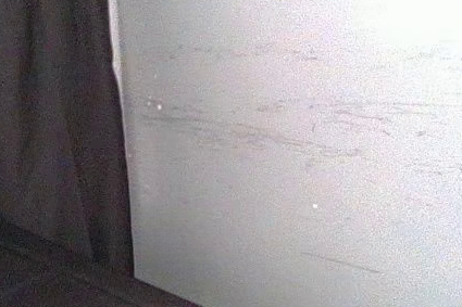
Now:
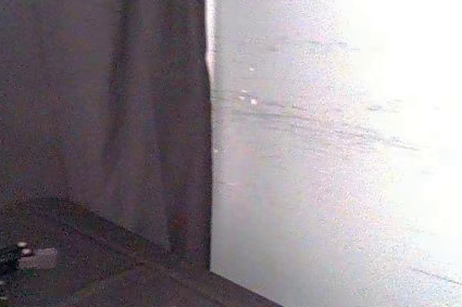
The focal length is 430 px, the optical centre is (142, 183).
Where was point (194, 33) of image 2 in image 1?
[99, 42]
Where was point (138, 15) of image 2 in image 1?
[43, 26]
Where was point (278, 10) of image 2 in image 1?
[175, 20]
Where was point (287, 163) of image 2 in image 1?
[193, 163]
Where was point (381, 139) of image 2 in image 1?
[270, 137]
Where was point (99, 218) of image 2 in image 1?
[13, 227]
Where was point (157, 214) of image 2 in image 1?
[76, 220]
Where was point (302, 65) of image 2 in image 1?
[199, 71]
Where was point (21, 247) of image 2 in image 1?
out of view
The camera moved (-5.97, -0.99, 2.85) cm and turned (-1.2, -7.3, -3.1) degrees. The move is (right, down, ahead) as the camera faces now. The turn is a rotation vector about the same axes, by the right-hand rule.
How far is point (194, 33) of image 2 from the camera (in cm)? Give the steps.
Same point in image 1: (99, 42)
Lens distortion: small
With the camera's turn undone = (99, 42) rotated by (1.2, 7.3, 3.1) degrees = (162, 32)
Disparity in x = 162 - 194 = -32 px
Pixels from centre = 162 - 142 = 20 px
Depth = (focal length · move right - pixels from centre · move ahead) / disparity = (430 · (-5.97) - 20 · 2.85) / (-32) = (-2567.1 - 57) / (-32) = -2624.1 / (-32) = 82.0 cm
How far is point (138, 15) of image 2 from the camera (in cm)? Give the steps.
Same point in image 1: (43, 26)
Lens distortion: small
With the camera's turn undone = (43, 26) rotated by (1.2, 7.3, 3.1) degrees = (107, 15)
Disparity in x = 107 - 138 = -31 px
Pixels from centre = 107 - 142 = -35 px
Depth = (focal length · move right - pixels from centre · move ahead) / disparity = (430 · (-5.97) - (-35) · 2.85) / (-31) = (-2567.1 - (-99.75)) / (-31) = -2467.35 / (-31) = 79.6 cm
